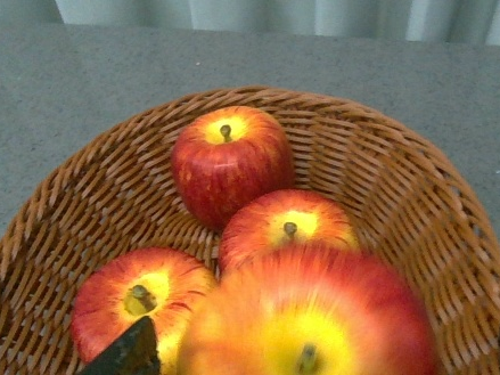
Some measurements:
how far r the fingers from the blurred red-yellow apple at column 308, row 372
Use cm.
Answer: 1.1 cm
